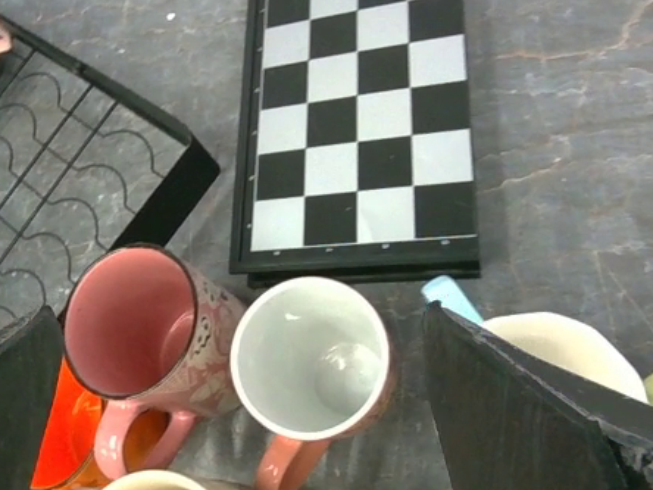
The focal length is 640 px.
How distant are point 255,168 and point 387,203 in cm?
9.8

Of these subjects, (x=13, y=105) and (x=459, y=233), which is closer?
(x=459, y=233)

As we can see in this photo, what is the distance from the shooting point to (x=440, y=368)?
13.9cm

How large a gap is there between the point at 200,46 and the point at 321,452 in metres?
0.356

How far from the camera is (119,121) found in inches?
20.00

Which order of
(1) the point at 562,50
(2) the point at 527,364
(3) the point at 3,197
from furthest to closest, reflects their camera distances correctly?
(3) the point at 3,197 > (1) the point at 562,50 > (2) the point at 527,364

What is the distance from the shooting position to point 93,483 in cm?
37.3

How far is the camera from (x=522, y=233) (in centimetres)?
42.0

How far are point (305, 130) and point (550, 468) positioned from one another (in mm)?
371

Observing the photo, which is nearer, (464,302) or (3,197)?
(464,302)

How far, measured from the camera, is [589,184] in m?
0.420

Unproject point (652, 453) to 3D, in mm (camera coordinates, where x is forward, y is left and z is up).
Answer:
(71, -34, -22)

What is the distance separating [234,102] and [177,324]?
191mm

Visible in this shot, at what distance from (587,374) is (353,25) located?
28.9 cm

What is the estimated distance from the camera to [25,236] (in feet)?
1.621

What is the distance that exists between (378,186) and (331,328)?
9.7cm

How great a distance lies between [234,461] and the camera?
1.358 ft

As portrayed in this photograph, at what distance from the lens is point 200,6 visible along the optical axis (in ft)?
1.824

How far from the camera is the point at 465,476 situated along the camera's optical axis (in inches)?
4.86

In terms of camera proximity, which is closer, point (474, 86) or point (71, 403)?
point (71, 403)

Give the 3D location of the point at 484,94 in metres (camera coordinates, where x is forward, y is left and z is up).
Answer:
(0.459, -0.108, 0.104)

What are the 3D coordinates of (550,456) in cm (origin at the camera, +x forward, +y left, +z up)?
(9.1, -3.0, -2.9)

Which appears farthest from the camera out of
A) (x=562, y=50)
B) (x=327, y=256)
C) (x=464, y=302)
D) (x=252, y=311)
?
(x=562, y=50)
